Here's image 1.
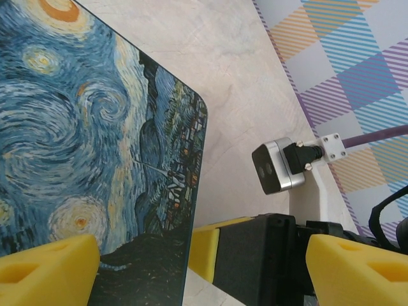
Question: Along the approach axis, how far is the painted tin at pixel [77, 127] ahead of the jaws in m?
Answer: 0.038 m

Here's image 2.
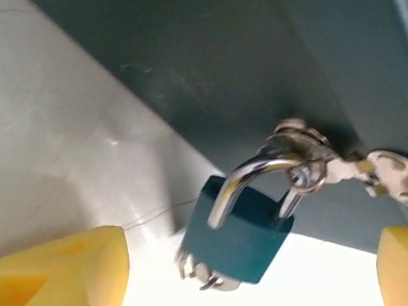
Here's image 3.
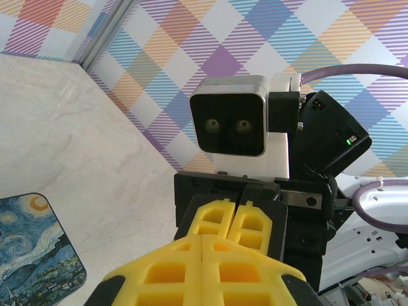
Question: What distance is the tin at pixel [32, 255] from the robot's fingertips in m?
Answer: 0.255 m

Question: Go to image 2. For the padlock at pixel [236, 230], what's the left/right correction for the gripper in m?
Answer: 0.004 m left

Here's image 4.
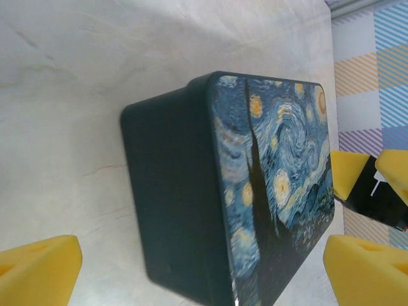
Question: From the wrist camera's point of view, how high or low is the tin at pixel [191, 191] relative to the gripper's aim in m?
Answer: 0.003 m up

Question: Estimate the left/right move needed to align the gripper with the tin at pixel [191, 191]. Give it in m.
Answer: 0.005 m left

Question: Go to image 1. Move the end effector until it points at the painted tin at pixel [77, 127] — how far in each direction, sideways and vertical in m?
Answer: 0.056 m left / 0.034 m up

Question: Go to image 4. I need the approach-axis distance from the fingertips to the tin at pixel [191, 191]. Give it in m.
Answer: 0.032 m

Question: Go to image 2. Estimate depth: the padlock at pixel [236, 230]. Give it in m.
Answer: 0.095 m

